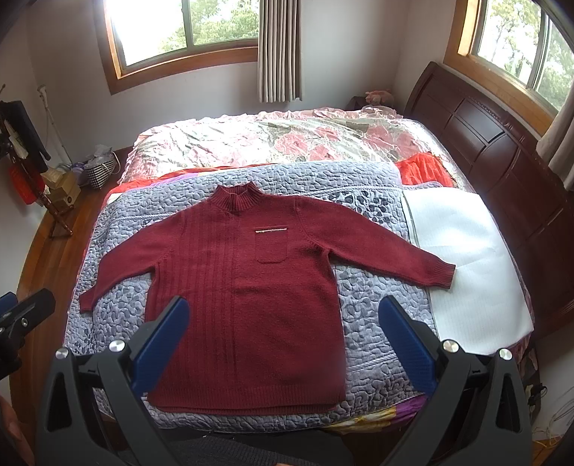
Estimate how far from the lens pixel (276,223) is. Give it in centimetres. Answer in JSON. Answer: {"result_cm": 62.9}
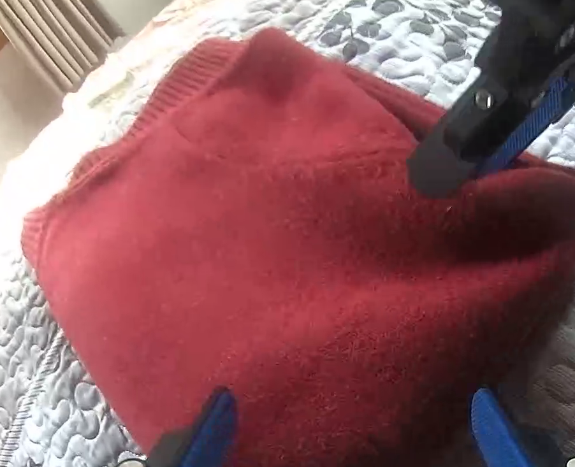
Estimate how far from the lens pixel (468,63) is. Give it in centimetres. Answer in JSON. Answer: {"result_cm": 23.7}
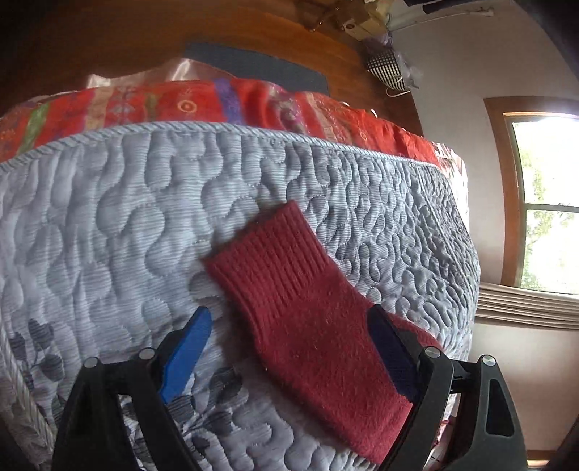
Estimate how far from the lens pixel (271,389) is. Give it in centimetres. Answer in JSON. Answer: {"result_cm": 11.3}
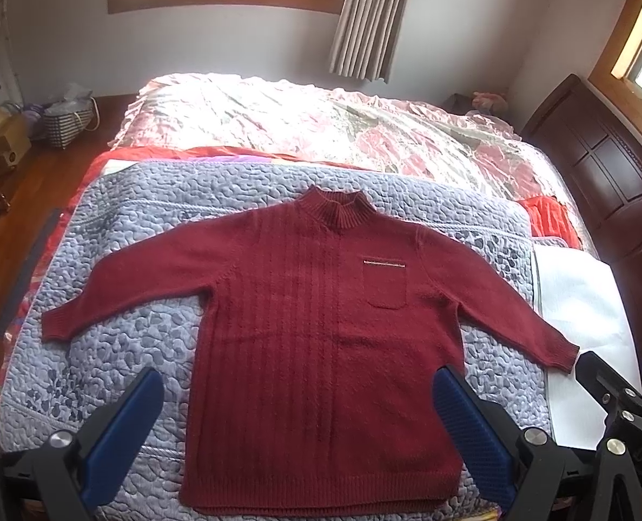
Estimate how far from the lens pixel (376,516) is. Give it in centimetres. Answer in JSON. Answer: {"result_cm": 41.3}
